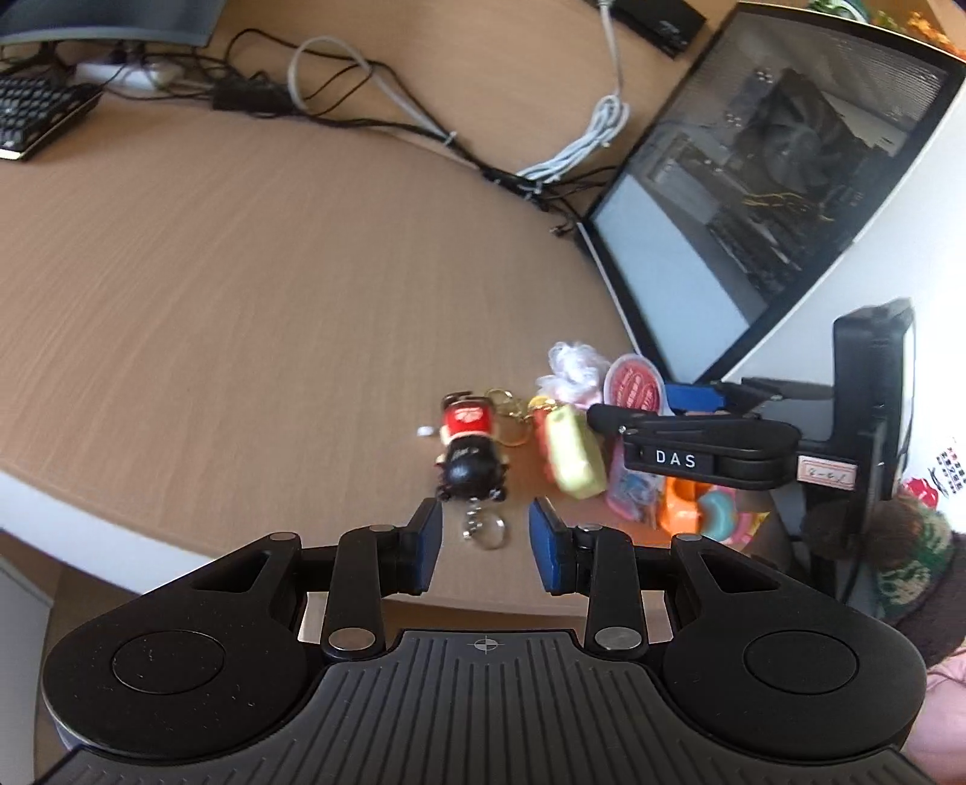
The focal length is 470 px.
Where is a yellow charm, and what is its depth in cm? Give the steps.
Position in the image: (574, 458)
Endpoints: (560, 405), (585, 498)
Size in the image = sqrt((585 - 560)^2 + (498 - 405)^2) = 96 px
Real size ≈ 5.7 cm
Depth = focal length * real size / size in the image = 470 * 5.7 / 96 = 27.9 cm
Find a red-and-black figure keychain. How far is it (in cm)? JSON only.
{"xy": [470, 447], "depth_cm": 23.5}
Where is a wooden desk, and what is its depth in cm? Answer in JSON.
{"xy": [211, 272], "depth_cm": 25.8}
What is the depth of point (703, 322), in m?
0.335
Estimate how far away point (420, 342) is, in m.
0.308
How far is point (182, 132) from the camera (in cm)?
34.2
